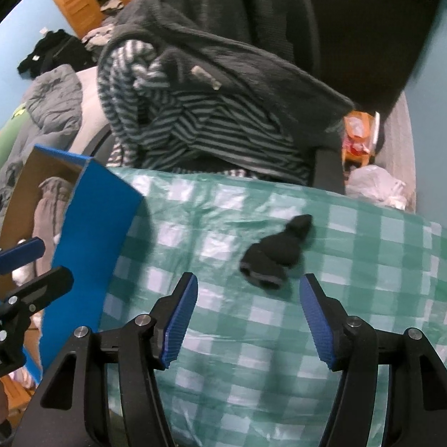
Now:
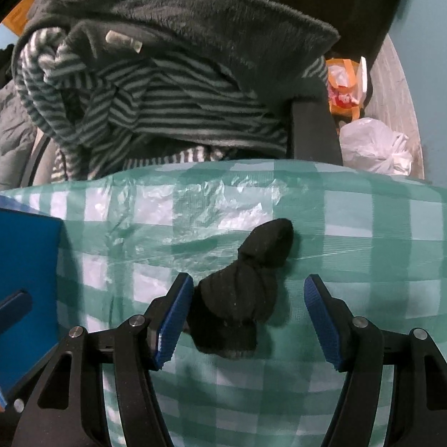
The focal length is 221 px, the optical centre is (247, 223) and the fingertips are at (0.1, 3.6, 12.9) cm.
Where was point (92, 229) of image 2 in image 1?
[174, 205]
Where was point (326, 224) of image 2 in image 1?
[329, 222]
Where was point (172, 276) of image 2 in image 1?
[235, 241]
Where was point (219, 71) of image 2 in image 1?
[269, 117]
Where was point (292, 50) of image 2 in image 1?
[323, 114]
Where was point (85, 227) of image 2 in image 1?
[167, 203]
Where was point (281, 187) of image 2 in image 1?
[307, 199]
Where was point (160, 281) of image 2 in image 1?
[225, 243]
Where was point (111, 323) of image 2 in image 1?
[174, 275]
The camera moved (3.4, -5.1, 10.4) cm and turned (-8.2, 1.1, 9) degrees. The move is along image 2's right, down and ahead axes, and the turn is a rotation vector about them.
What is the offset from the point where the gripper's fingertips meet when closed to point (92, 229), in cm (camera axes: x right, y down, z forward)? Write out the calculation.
Same point in image 1: (174, 205)
Lens distortion: too large to triangulate
Depth ≈ 16.2 cm
Right of the camera ≈ -13.9 cm
Down from the camera ≈ 0.5 cm
From the fingertips = (right, down, depth) - fingertips = (-13.9, 0.5, 16.2) - (0.1, 3.6, 12.9) = (-14.0, -3.1, 3.3) cm
If I closed now, would that point be between the fingertips? no
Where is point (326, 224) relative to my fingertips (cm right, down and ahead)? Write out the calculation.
Same point in image 1: (329, 222)
Lens distortion: small
With the camera's turn undone = (329, 222) rotated by (8.2, -1.1, -9) degrees = (322, 178)
Disparity in y = 178 - 224 = -46 px
Pixels from centre = 178 - 223 = -45 px
Depth = (focal length × move down - pixels from centre × move ahead) / disparity = (221 × (-5.1) - (-45) × 10.4) / (-46) = (-1127.1 - (-468)) / (-46) = -659.1 / (-46) = 14.3 cm
Right of the camera ≈ 5.3 cm
Down from the camera ≈ 0.1 cm
From the fingertips = (right, down, depth) - fingertips = (5.3, 0.1, 14.3) - (0.1, 3.6, 12.9) = (5.2, -3.5, 1.4) cm
If I closed now, would that point be between the fingertips? no
